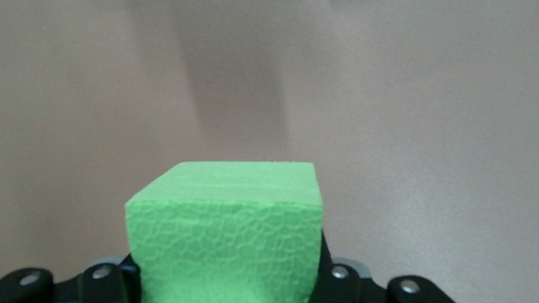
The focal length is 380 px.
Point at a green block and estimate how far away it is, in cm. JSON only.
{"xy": [224, 235], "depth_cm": 11.1}
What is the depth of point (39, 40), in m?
0.314
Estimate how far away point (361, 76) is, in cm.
26.8
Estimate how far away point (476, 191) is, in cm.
26.0
